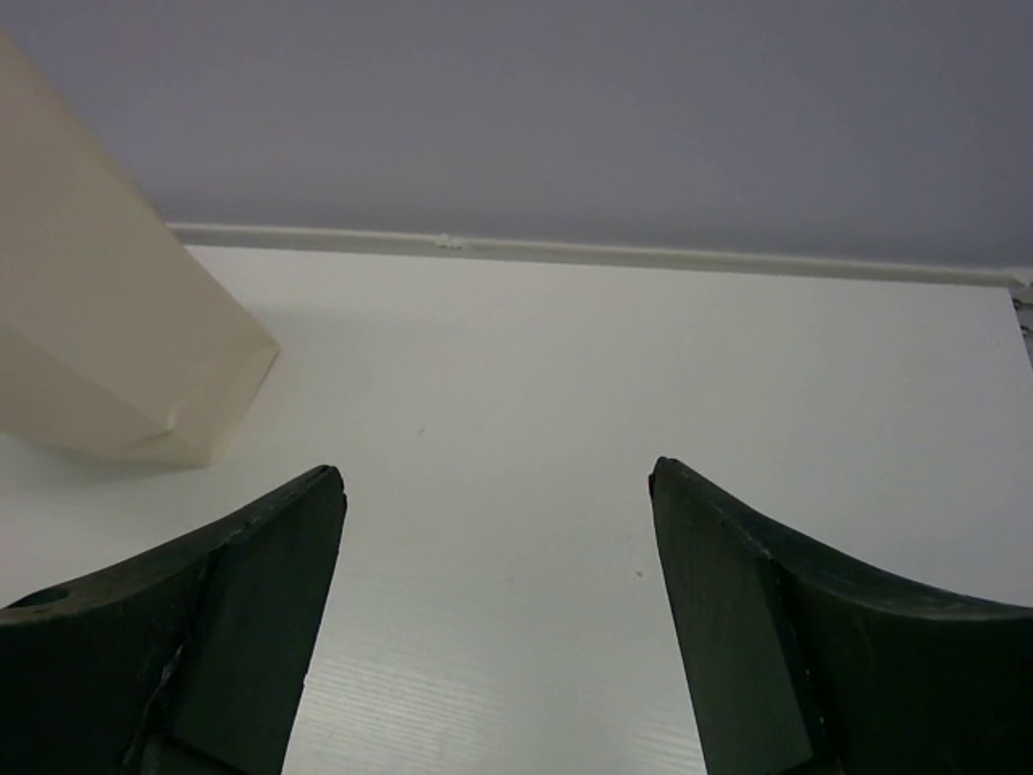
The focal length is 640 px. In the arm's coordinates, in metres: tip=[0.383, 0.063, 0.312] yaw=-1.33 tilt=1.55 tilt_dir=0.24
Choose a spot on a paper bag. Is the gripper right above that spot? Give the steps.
Paper bag: pixel (134, 362)
Spot straight below the gripper: (573, 726)
Error right in the image ~ -0.270 m
Error up in the image ~ 0.200 m
Image right, in the arm's axes = (cos(yaw), sin(yaw)) = (cos(-1.33), sin(-1.33)) = (0.238, -0.971)
Image up, in the arm's axes = (-sin(yaw), cos(yaw)) = (0.971, 0.238)
Move = error right * image right + error up * image up = -0.270 * (0.238, -0.971) + 0.200 * (0.971, 0.238) = (0.130, 0.310) m
Target = tip + move = (0.383, 0.063) + (0.130, 0.310) = (0.513, 0.373) m
Distance to move = sqrt(0.130**2 + 0.310**2) = 0.336 m
Lined up (within 0.02 m)? 0.336 >= 0.02, so no
